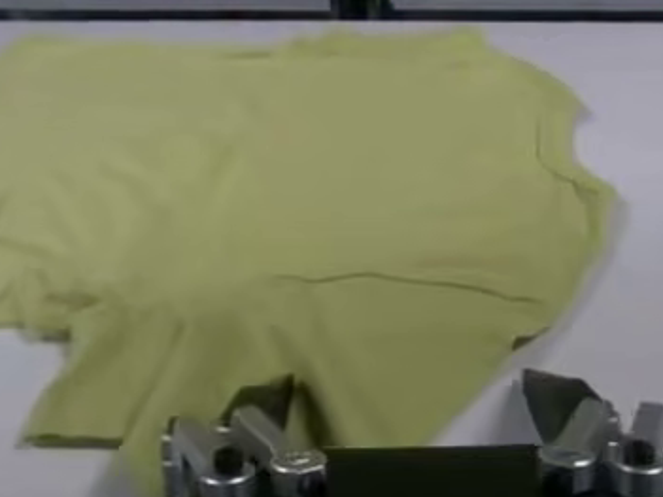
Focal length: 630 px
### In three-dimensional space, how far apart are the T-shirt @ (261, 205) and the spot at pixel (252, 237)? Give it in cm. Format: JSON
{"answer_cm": 3.4}

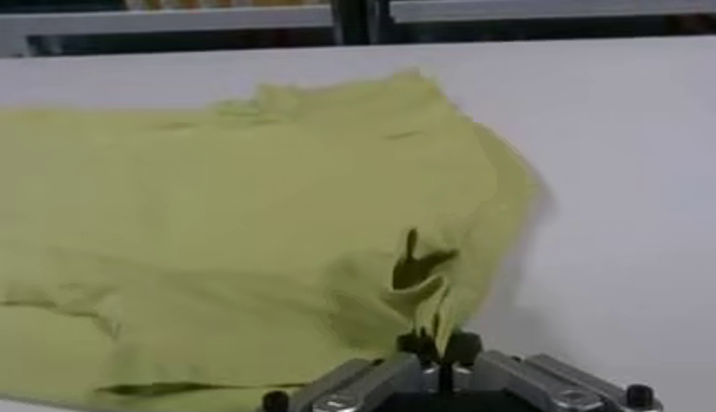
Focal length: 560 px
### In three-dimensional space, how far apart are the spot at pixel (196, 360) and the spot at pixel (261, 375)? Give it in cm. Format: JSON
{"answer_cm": 3.5}

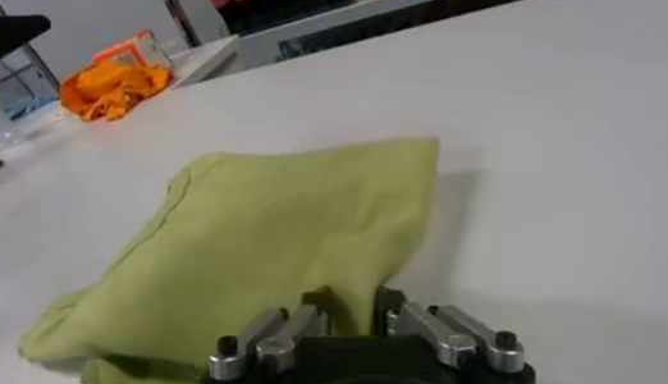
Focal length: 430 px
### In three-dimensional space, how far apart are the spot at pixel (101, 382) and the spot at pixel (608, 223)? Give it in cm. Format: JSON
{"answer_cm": 30.7}

